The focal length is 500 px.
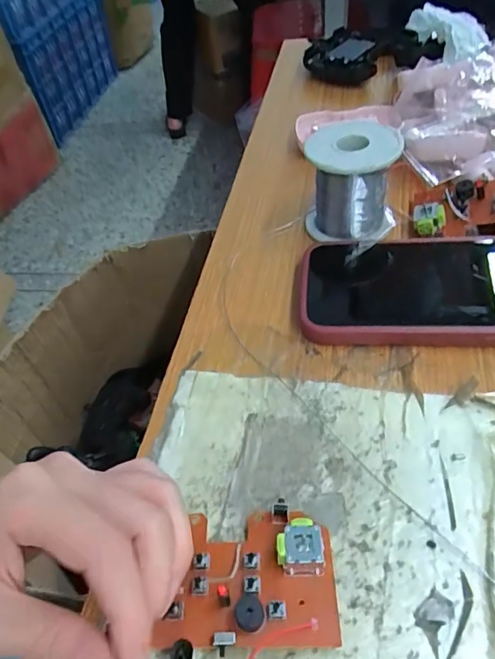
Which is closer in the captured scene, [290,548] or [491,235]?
[290,548]

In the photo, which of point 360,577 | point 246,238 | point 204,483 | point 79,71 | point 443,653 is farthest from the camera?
point 79,71

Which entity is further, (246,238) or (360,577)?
(246,238)

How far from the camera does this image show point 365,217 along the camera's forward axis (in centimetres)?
35.3

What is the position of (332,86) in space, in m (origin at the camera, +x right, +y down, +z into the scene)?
(0.090, -0.258, 0.544)

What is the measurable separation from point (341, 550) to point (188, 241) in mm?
638

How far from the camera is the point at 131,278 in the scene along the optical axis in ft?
2.71

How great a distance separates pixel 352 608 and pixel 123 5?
285.6 cm

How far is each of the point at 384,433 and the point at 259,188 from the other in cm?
23.8

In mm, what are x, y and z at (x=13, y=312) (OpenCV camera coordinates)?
(-707, -52, 1498)

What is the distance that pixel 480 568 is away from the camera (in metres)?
0.21

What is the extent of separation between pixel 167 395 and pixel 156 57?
2.47 meters

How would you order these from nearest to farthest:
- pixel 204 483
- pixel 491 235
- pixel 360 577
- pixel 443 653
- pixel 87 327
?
pixel 443 653 → pixel 360 577 → pixel 204 483 → pixel 491 235 → pixel 87 327

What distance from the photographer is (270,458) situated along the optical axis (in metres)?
0.26

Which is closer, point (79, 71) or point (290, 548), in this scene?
point (290, 548)

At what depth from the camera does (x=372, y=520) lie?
8.97 inches

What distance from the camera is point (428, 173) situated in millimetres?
381

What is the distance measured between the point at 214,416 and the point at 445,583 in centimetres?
13.5

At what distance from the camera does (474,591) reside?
203 mm

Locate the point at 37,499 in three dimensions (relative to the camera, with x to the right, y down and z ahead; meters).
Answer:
(-0.070, 0.056, 0.162)

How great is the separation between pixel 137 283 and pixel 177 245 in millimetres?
96

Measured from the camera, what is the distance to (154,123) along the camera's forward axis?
2195 mm

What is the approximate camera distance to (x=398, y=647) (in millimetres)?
193
